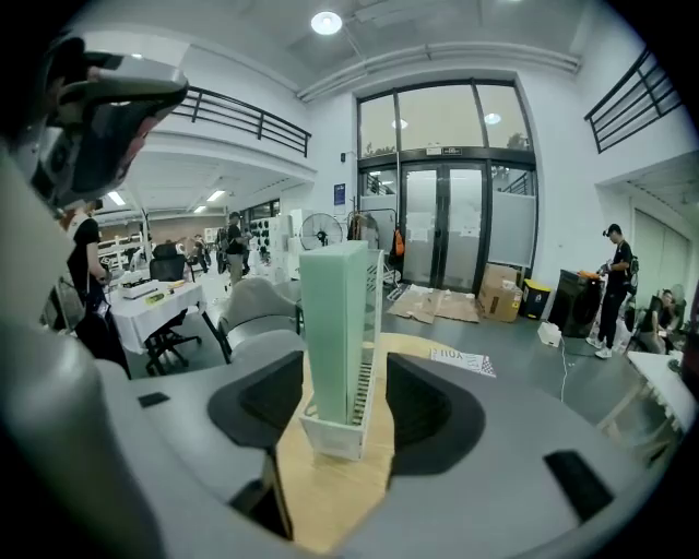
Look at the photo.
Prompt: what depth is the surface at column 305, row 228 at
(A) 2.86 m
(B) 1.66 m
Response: A

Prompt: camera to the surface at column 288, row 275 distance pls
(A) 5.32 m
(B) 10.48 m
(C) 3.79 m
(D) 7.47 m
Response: C

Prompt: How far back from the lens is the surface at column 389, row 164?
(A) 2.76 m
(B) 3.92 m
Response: A

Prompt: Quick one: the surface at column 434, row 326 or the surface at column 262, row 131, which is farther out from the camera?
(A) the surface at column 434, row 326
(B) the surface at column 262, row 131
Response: B

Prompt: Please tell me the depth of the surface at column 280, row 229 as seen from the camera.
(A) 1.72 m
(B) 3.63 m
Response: B

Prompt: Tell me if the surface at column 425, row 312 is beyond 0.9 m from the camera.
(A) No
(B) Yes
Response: B

